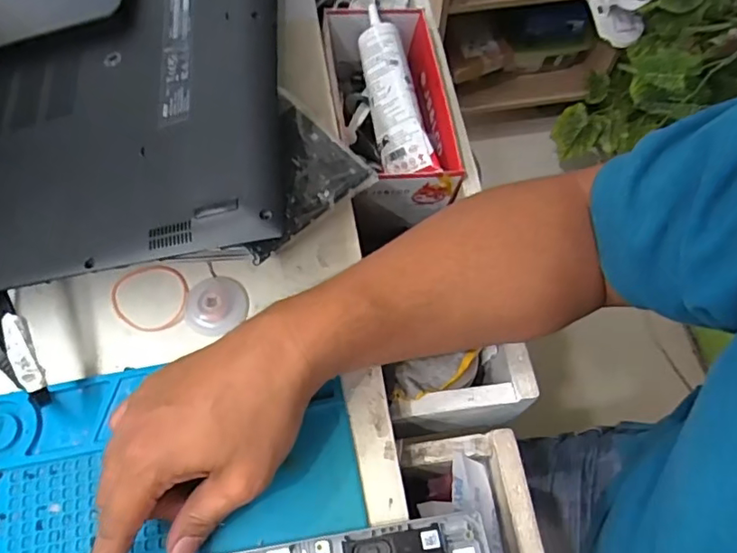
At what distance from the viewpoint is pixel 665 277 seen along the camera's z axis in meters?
0.310

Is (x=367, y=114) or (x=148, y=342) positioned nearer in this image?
(x=148, y=342)

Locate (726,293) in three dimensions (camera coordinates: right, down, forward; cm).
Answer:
(18.0, 0.9, 28.1)

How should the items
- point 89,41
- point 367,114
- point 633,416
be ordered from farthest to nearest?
point 633,416
point 367,114
point 89,41

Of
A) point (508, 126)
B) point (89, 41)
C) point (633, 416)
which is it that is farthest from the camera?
point (508, 126)

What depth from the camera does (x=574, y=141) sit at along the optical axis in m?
1.216

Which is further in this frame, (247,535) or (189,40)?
(189,40)

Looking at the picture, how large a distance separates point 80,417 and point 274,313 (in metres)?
0.165

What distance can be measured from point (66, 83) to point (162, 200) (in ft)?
0.512

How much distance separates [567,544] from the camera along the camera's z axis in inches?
17.72

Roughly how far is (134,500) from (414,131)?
1.132ft

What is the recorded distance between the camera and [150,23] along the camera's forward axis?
0.431 metres

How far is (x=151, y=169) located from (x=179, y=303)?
0.319 feet

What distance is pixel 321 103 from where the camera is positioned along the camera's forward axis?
471 mm

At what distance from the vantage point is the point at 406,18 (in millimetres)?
533

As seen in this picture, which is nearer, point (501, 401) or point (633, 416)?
point (501, 401)

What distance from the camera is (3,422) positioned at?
349mm

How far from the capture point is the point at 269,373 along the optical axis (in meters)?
0.278

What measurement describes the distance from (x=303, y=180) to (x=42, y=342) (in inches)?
8.55

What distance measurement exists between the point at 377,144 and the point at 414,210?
0.215ft

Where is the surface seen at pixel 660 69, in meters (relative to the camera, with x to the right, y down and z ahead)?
(0.398, -0.278, 0.794)

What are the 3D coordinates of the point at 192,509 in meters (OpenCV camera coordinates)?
(-0.097, 0.128, 0.290)

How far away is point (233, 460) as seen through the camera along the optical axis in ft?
0.882
